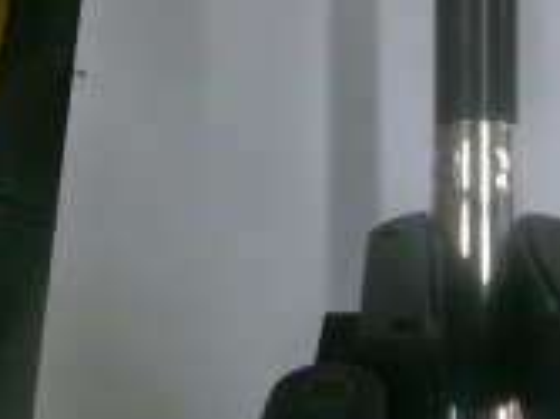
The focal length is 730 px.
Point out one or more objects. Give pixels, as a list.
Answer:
- shiny metal band (474, 189)

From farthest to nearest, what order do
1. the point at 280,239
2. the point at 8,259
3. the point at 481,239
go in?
the point at 8,259 → the point at 280,239 → the point at 481,239

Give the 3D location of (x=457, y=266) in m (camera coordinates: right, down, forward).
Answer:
(0.022, 0.007, 0.086)

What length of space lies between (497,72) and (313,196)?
0.103 meters

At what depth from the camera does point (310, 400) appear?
67mm

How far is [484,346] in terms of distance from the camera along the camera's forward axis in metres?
0.085

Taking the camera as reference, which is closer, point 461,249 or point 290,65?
point 461,249

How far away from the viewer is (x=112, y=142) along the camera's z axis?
195 millimetres

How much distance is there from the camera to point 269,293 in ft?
0.601

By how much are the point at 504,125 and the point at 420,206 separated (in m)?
0.096

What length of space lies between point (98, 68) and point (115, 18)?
0.014m

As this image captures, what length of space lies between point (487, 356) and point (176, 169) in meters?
0.121

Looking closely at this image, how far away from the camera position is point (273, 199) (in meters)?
0.186

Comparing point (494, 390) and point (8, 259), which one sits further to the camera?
point (8, 259)

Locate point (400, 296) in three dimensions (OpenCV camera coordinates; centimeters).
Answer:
(1.3, 0.9, 7.8)

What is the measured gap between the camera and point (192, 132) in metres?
0.192

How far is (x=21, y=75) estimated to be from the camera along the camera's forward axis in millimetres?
282

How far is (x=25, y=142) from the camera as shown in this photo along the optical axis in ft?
0.909
